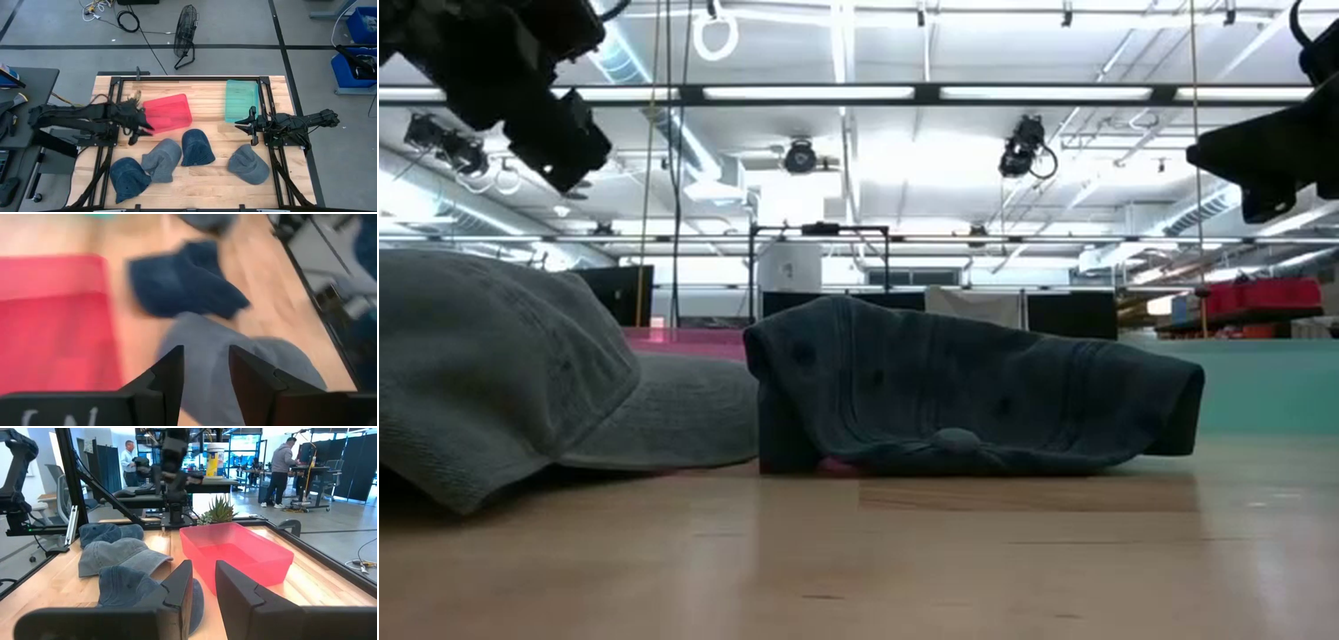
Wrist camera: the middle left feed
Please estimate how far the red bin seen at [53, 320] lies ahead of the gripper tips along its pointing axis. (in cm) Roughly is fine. 15cm
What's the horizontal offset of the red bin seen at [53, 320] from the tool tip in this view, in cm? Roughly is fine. 20cm left
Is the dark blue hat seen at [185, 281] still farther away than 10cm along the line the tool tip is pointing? yes
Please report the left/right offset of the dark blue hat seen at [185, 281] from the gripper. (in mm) 18mm left
